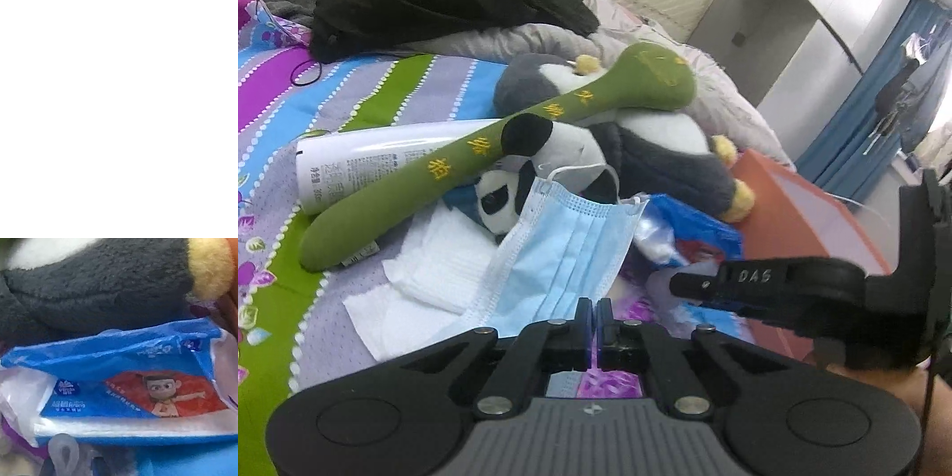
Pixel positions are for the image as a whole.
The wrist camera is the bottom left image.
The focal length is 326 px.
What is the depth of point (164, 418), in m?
0.17
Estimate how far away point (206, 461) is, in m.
0.18
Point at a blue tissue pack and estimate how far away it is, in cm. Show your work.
Location: (131, 397)
Edge pixels: (111, 330), (124, 445)
Size in pixels = √((124 - 111)² + (445 - 330)²) = 116 px
Actual size ≈ 6.3 cm
Distance = focal length · actual size / size in pixels = 326 · 6.3 / 116 = 17.7 cm
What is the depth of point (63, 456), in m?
0.14
